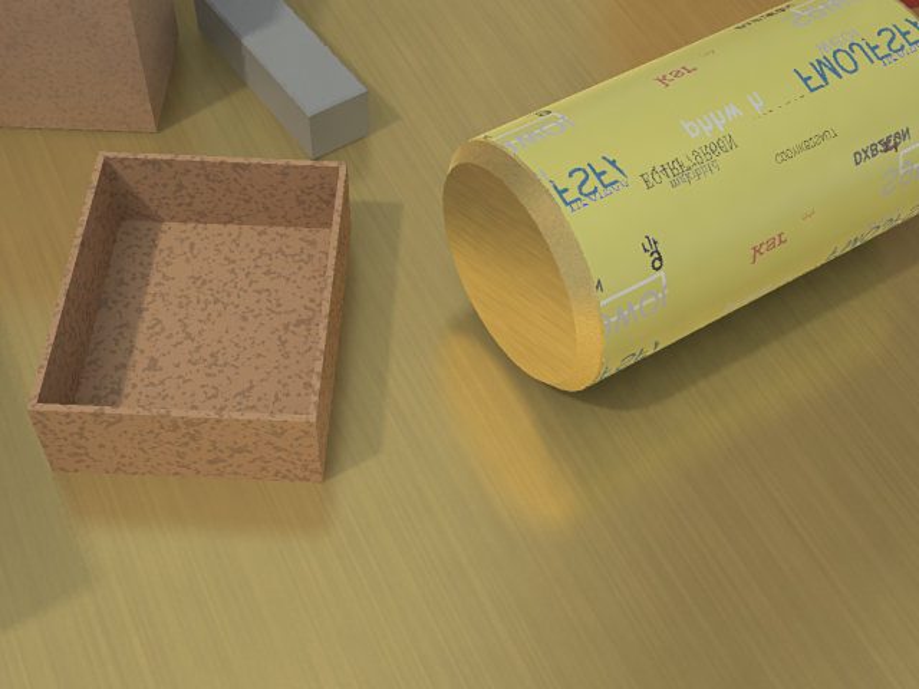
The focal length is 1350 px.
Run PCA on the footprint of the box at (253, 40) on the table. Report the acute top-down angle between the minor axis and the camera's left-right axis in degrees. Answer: 37 degrees
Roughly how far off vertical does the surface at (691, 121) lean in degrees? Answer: 81 degrees
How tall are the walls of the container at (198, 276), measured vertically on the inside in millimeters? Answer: 25 millimeters
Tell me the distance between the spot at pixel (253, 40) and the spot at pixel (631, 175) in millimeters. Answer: 146 millimeters
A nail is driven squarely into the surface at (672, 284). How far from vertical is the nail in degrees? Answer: 67 degrees
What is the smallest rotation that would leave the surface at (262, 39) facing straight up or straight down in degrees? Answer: 0 degrees
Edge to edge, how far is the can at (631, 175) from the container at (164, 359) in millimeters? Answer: 26 millimeters
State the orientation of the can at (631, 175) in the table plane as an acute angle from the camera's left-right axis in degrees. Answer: 32 degrees
